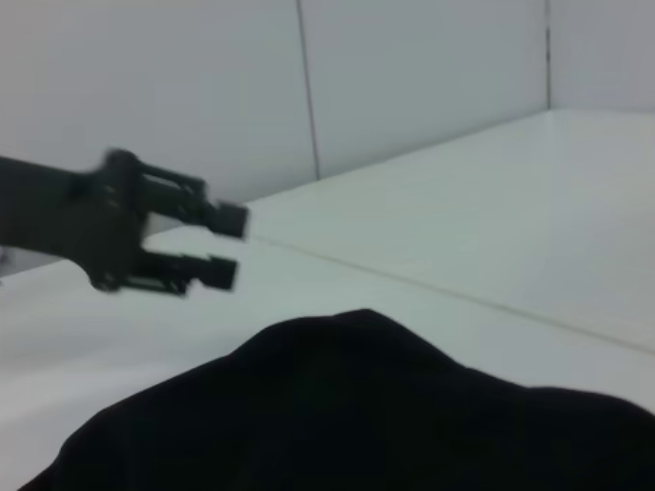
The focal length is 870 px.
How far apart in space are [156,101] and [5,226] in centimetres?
46.9

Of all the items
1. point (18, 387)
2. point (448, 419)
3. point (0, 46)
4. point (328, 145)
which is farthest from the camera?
point (328, 145)

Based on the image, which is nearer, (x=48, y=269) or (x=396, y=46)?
(x=48, y=269)

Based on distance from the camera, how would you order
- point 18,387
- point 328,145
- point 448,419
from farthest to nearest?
1. point 328,145
2. point 18,387
3. point 448,419

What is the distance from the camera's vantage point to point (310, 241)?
0.813 meters

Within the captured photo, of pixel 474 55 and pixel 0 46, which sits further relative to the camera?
pixel 474 55

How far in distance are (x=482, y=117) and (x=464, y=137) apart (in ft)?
0.166

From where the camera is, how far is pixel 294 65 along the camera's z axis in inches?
39.97

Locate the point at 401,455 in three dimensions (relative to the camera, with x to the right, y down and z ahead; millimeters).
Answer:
(32, 91, 382)

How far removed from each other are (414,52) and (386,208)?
0.309 metres

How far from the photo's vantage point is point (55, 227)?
0.483m

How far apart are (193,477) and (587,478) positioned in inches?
6.49

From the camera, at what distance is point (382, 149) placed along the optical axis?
3.676 ft

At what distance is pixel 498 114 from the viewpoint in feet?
4.016

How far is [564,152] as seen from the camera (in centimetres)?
103.1

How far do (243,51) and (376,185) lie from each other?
21.2 centimetres

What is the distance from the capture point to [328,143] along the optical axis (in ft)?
3.512

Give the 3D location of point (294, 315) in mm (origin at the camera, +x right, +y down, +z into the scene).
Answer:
(-24, 51, 640)

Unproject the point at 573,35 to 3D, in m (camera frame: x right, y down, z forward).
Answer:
(0.336, -0.289, 1.214)

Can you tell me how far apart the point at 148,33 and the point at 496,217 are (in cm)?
40.4

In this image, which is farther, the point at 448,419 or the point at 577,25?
the point at 577,25

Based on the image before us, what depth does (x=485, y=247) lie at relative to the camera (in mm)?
734

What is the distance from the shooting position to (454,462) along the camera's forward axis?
0.375 meters
